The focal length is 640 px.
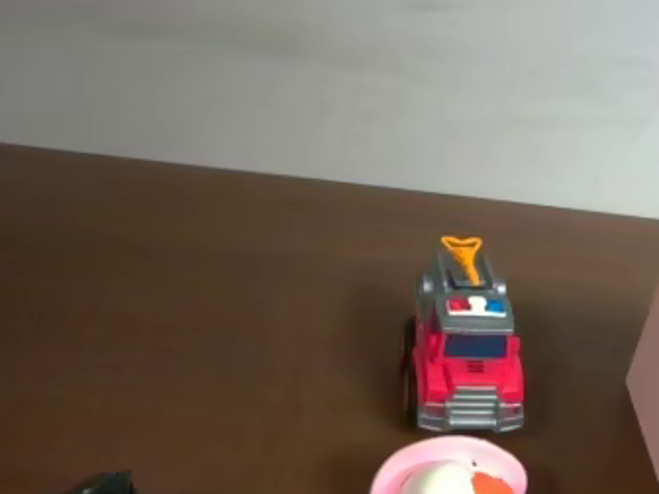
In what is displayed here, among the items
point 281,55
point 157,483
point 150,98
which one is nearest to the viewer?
point 157,483

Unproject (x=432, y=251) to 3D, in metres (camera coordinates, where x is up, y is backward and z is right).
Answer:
(-0.004, -0.518, 0.085)

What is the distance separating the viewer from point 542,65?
55.1 cm

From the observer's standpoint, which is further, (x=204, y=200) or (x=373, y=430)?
(x=204, y=200)

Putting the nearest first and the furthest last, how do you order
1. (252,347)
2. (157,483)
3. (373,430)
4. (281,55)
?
1. (157,483)
2. (373,430)
3. (252,347)
4. (281,55)

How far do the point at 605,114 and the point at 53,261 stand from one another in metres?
0.469

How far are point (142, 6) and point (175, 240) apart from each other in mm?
224

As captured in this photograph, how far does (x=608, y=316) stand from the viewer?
1.433ft

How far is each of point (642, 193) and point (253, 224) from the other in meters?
0.368

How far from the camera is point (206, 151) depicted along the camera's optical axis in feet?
2.157

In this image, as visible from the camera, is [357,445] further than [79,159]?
No

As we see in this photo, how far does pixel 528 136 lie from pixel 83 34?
41.5 cm

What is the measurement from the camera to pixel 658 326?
1.087 feet

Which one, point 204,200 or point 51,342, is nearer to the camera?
point 51,342

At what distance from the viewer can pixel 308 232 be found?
546 mm

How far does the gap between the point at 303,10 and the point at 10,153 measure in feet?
1.053

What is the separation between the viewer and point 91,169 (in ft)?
2.140

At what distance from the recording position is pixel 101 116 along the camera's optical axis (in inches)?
26.09

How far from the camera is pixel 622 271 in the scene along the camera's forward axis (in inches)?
19.43

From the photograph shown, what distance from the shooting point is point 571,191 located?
598mm

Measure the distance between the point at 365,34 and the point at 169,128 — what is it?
213 mm

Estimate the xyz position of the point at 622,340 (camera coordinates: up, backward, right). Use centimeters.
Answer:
(-6.4, -41.0, 20.1)

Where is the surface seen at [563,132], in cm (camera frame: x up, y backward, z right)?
(10.8, -57.3, 21.9)
